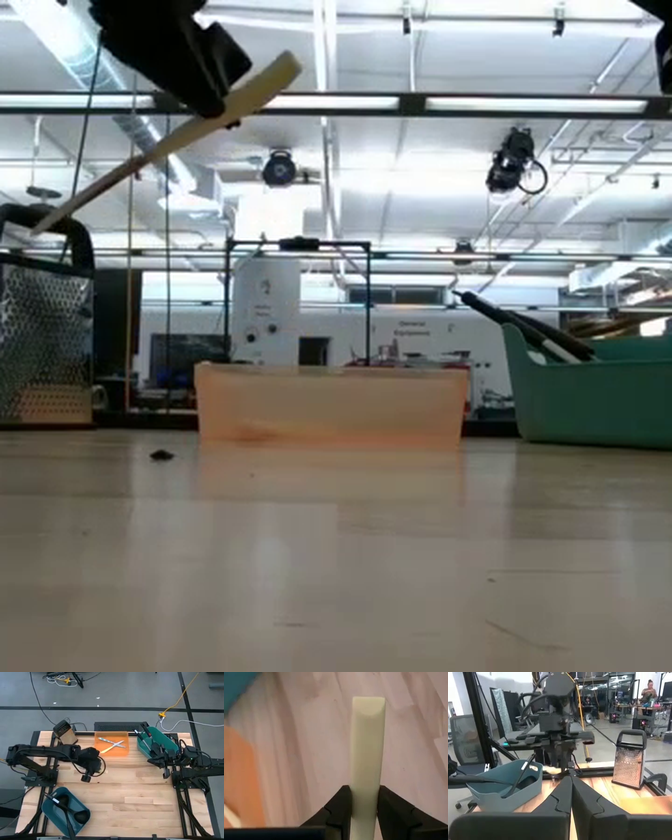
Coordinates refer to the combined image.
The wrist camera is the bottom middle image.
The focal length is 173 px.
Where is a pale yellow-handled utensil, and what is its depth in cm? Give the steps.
Location: (367, 763)
Opposite edges: (351, 777), (380, 778)
Apparent size = √((380 − 351)² + (778 − 777)²) = 29 px
Actual size ≈ 1.7 cm
Distance from the camera = focal length × actual size ÷ apparent size = 173 × 1.7 ÷ 29 = 10.1 cm
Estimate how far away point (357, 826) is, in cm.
10.5
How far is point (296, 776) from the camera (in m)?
0.333
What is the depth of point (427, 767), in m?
0.310
